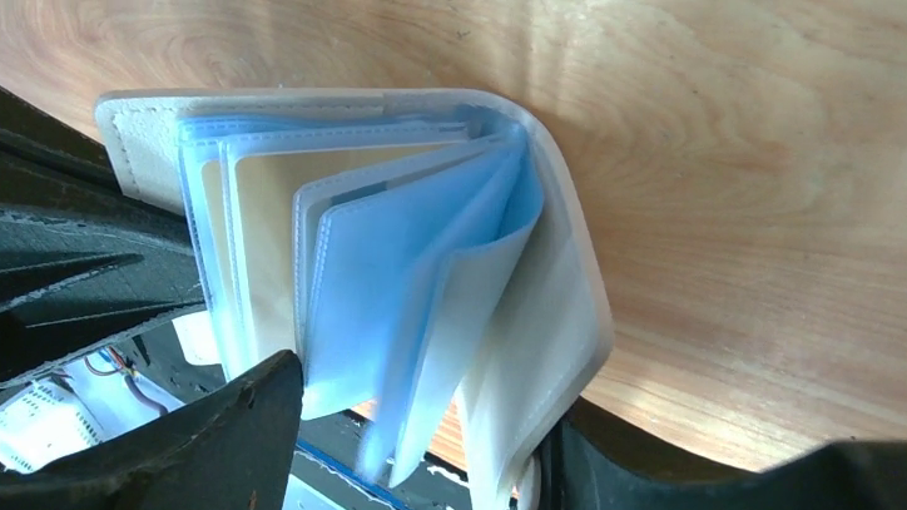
**how much further does the gripper need to advance to be level with the spot at (266, 213)**
About 0.7 cm

**The gripper needs to line up with the spot at (266, 213); what side-to-side move does that take?**
2.9 cm to the left

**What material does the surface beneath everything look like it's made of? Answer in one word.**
Wood

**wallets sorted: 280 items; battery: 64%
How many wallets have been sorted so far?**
280 items

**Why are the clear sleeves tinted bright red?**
The sleeves aren't red; they have a pale blue tint.

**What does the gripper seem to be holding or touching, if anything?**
It is touching an open, pale wallet-like holder with clear plastic sleeves inside.

